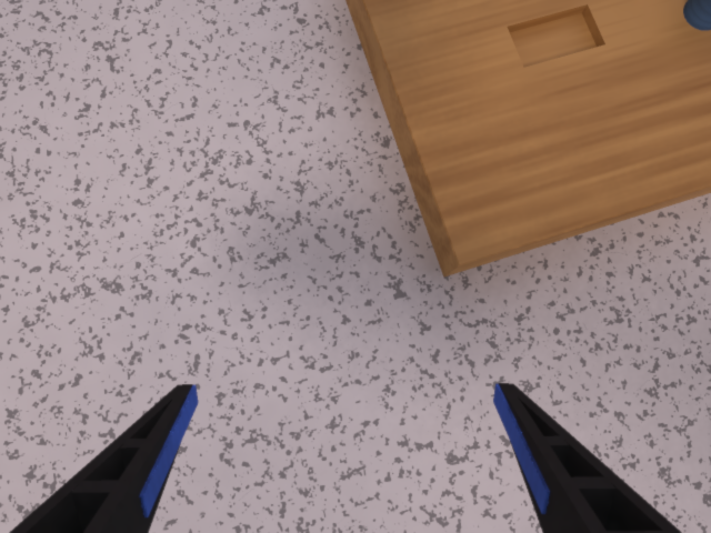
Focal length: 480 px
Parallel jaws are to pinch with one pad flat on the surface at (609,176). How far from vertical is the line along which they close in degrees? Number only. 0
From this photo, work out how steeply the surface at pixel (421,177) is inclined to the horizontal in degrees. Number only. 88
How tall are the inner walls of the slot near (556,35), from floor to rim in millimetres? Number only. 5
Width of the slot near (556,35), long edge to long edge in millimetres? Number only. 19
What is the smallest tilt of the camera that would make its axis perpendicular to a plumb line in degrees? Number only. 80
